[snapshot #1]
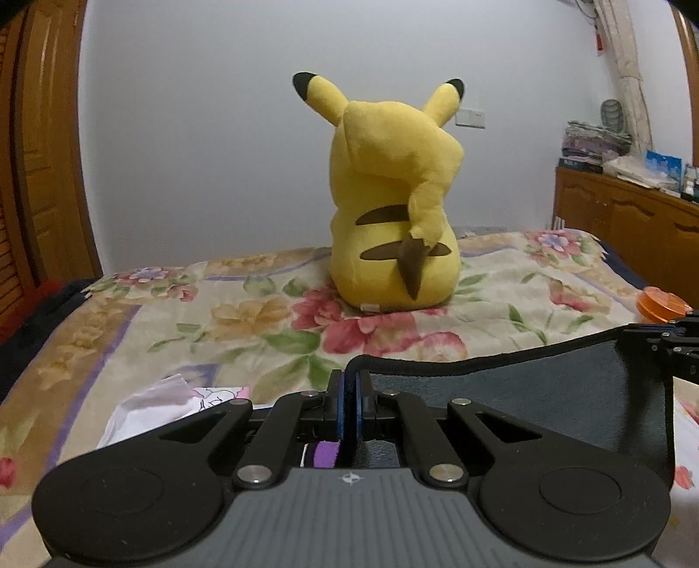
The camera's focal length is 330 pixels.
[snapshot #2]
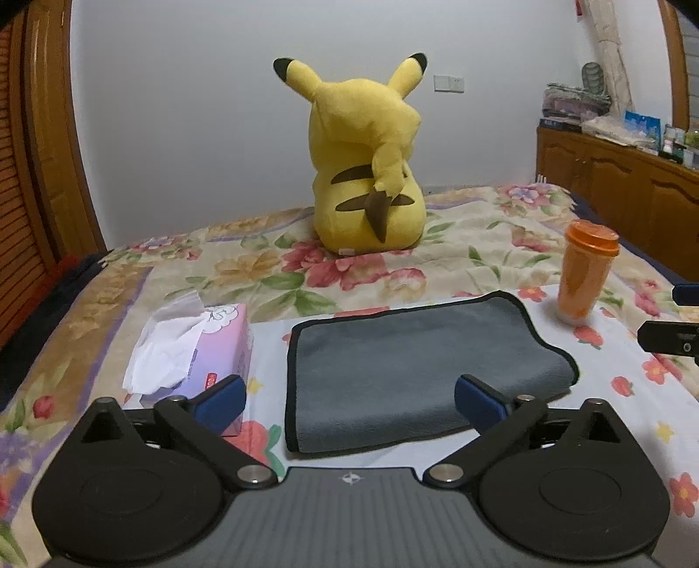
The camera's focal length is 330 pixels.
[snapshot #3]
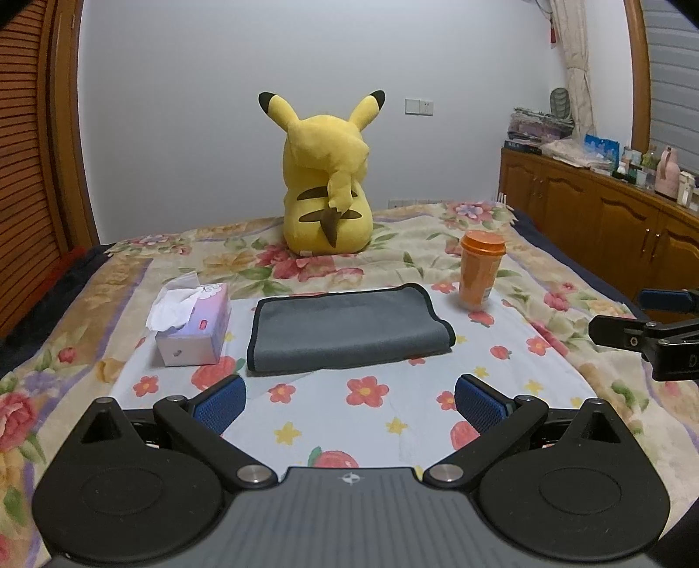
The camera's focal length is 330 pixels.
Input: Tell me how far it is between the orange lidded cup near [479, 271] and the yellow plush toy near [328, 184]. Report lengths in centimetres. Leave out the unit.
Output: 41.3
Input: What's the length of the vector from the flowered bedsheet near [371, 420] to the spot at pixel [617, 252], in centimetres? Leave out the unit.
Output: 140.9
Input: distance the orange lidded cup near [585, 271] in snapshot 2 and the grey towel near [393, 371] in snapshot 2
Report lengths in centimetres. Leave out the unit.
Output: 28.4
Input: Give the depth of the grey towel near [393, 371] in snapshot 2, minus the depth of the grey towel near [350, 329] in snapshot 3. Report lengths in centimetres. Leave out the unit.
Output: -17.3
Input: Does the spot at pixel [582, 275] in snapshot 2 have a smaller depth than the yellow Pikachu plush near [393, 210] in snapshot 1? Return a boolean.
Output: true
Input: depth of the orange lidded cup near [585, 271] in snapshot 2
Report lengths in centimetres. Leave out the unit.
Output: 34.5
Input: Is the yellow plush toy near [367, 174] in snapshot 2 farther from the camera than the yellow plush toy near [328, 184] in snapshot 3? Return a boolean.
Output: false
